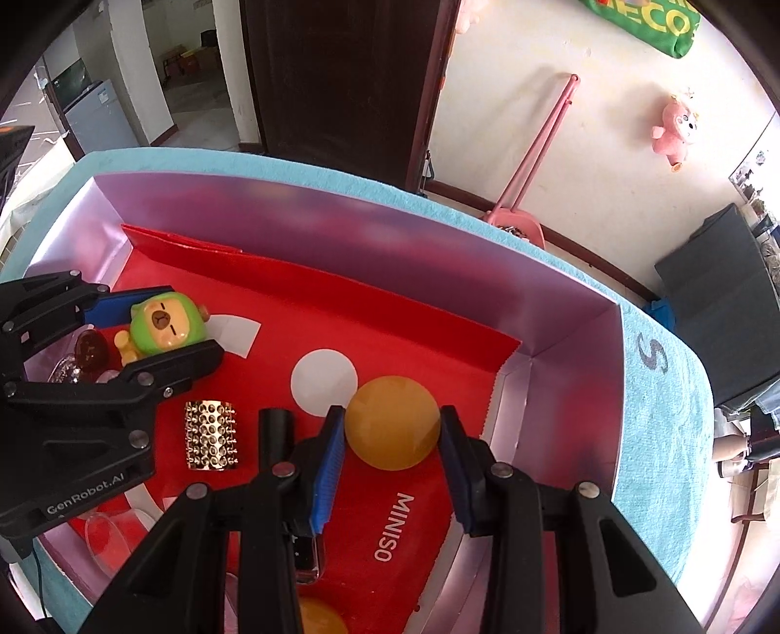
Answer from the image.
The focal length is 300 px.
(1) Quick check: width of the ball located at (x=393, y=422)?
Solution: 4 centimetres
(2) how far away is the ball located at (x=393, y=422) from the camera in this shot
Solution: 11 centimetres
